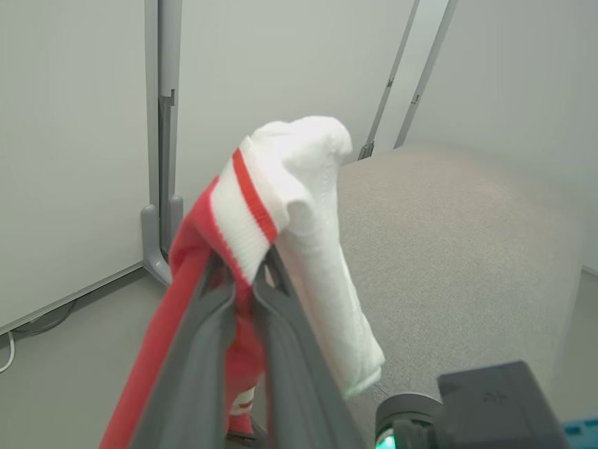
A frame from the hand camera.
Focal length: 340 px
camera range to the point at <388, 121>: 1492 mm
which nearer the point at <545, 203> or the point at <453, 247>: the point at <453, 247>
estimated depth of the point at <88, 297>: 793 mm
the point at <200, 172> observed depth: 848 mm
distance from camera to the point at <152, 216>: 782 mm
